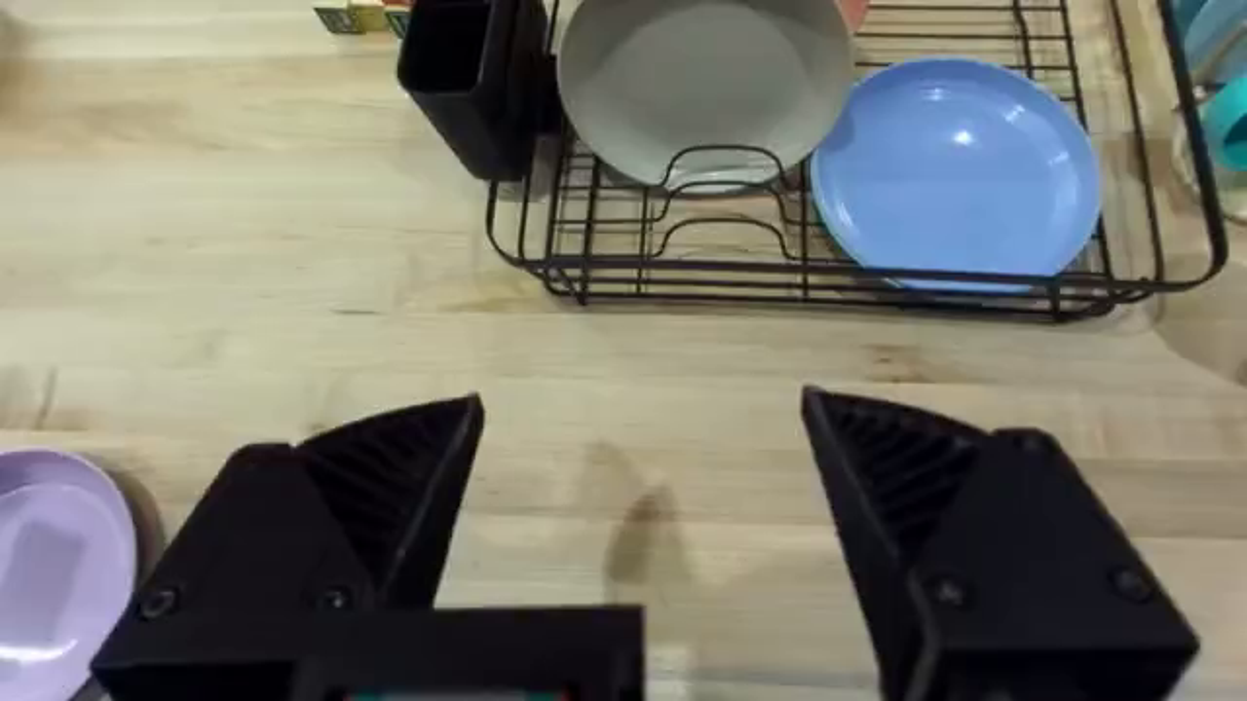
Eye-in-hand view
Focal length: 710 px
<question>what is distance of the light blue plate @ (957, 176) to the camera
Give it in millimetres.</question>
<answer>476 mm</answer>
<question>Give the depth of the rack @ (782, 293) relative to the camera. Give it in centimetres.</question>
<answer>48.5 cm</answer>
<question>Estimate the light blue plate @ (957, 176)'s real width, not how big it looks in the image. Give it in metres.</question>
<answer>0.181 m</answer>
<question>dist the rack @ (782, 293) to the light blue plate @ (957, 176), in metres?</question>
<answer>0.139 m</answer>
